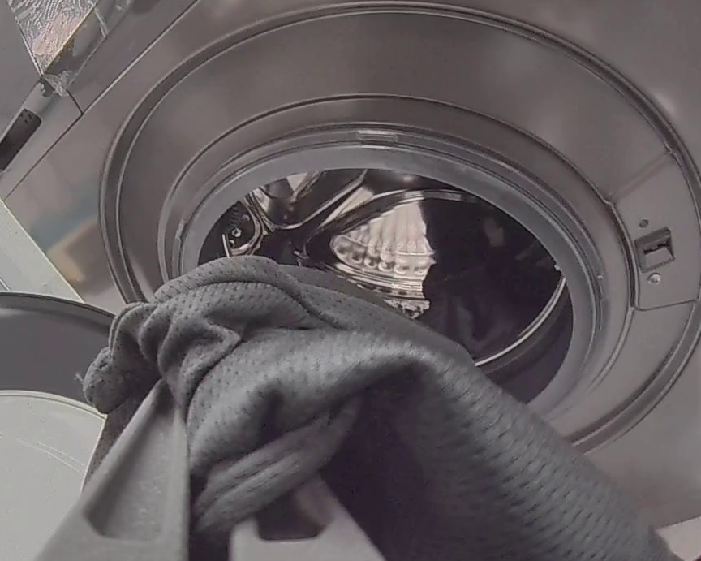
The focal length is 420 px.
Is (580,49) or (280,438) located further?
(580,49)

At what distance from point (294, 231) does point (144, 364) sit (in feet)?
1.92

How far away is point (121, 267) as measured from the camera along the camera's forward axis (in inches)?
13.81

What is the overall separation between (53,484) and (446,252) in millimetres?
543

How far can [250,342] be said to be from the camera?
81mm

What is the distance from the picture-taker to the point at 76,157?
0.862 ft

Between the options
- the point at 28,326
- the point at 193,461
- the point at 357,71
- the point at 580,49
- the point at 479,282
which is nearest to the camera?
the point at 193,461

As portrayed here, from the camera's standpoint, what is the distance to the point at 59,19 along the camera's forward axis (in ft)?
0.58

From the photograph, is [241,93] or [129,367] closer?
[129,367]

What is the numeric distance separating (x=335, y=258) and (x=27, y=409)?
490mm

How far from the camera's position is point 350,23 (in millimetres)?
177

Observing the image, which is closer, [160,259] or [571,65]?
[571,65]

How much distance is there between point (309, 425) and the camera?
0.255 feet

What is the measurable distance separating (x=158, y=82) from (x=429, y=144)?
0.16 m

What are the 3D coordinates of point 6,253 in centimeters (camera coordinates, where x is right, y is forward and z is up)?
(-176.0, 173.9, 3.8)

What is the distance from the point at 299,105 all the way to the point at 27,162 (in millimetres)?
256

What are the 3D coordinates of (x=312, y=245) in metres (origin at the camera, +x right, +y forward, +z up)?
(-0.059, 0.685, 0.055)

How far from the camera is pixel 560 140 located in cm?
20.6

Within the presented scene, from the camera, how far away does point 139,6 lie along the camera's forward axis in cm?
17.2

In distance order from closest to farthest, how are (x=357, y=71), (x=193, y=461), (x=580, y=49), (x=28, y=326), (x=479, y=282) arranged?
(x=193, y=461) < (x=580, y=49) < (x=357, y=71) < (x=28, y=326) < (x=479, y=282)

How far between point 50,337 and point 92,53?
24.2cm

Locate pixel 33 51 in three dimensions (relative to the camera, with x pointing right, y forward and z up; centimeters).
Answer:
(-20.5, 19.5, 14.6)

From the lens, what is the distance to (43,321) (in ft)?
0.98
